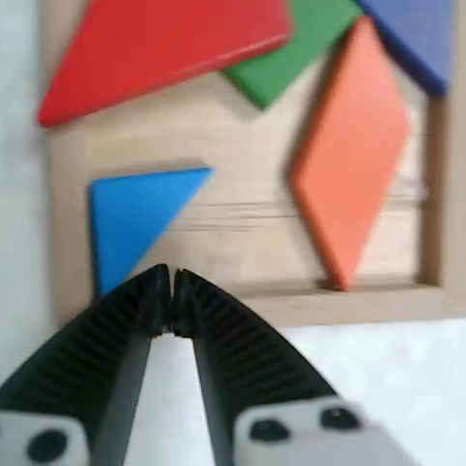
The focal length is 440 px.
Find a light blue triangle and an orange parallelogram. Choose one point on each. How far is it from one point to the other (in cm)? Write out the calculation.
Light blue triangle: at (133, 218), depth: about 13.2 cm
Orange parallelogram: at (353, 154), depth: about 12.9 cm
Gap across the image: about 6.8 cm
Depth gap = 13.2 - 12.9 = 0.3 cm
Distance = sqrt(gap across the image^2 + depth gap^2) = sqrt(6.8^2 + 0.3^2) = 6.8 cm
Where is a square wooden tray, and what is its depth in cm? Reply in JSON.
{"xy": [450, 193], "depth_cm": 13.2}
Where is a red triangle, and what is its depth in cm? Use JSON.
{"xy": [165, 48], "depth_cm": 12.3}
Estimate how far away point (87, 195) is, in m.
0.136
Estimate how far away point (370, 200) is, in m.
0.130
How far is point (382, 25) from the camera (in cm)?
12.9
